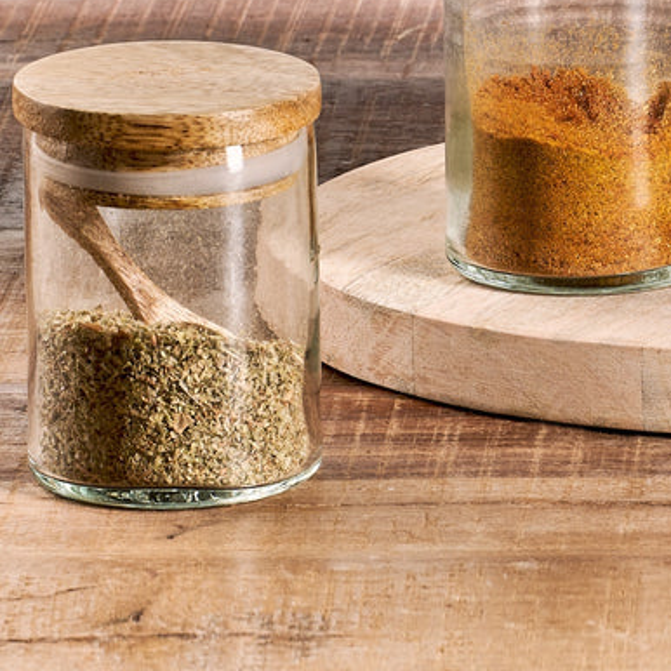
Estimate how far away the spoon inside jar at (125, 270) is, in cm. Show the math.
Opposite edges: (48, 180), (208, 333)
Actual size ≈ 5.1 cm
Apparent size = sqrt((208 - 48)^2 + (333 - 180)^2) = 221 px
Focal length ≈ 4480 px
Distance from the camera = focal length * actual size / apparent size = 4480 * 5.1 / 221 = 103.4 cm
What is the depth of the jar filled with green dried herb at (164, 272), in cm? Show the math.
Opposite edges: (167, 41), (164, 507)
Actual size ≈ 10.7 cm
Apparent size = sqrt((167 - 164)^2 + (507 - 41)^2) = 466 px
Distance from the camera = focal length * actual size / apparent size = 4480 * 10.7 / 466 = 102.9 cm
